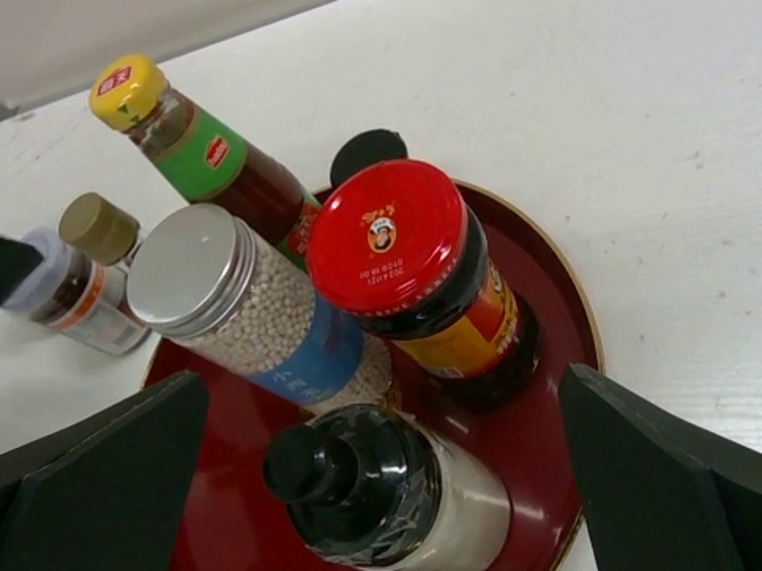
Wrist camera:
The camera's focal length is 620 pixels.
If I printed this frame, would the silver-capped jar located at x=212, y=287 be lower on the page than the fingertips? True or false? False.
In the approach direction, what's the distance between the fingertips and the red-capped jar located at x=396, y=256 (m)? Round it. 0.08 metres.
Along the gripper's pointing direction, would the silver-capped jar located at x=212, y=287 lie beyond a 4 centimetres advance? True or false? True.
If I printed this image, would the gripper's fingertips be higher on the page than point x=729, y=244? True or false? False.
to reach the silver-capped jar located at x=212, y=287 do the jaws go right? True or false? False.
